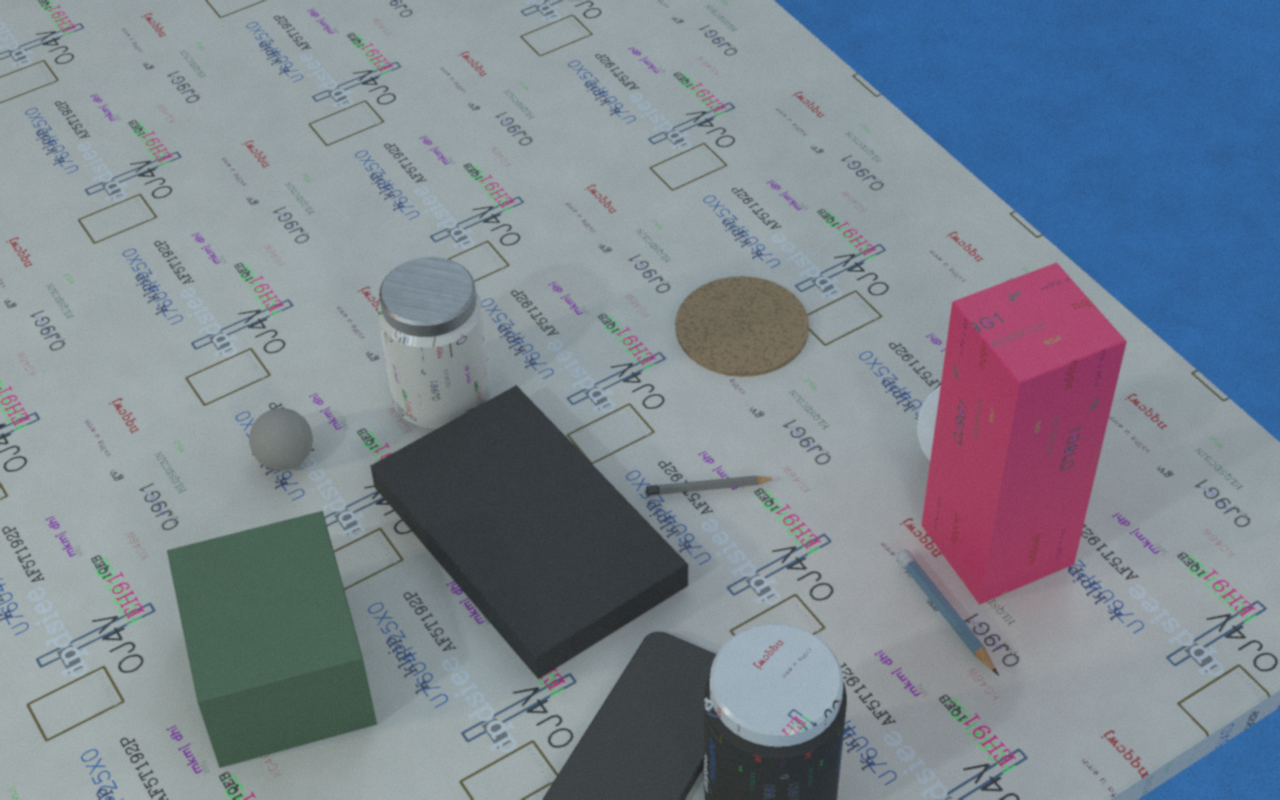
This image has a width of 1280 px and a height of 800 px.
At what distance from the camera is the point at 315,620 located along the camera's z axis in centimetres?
120.6

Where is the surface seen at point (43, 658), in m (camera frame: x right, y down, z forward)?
(-0.380, 0.165, 1.281)

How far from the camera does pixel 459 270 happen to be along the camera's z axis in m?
1.353

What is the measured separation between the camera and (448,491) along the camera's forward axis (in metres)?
1.333

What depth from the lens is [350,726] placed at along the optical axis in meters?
1.235

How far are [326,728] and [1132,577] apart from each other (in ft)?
1.720

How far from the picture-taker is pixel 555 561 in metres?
1.293

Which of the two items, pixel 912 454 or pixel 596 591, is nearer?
pixel 596 591

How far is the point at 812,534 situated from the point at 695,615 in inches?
4.01

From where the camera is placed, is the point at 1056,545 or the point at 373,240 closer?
the point at 1056,545

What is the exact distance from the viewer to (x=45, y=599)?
4.305ft

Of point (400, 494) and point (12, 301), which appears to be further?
point (12, 301)

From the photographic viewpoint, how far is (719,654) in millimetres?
1123

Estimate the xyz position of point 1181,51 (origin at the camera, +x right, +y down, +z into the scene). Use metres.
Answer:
(0.761, -0.490, 2.828)

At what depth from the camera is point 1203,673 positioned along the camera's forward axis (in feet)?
4.122

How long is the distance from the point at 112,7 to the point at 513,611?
75.6cm

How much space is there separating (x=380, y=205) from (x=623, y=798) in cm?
56.1
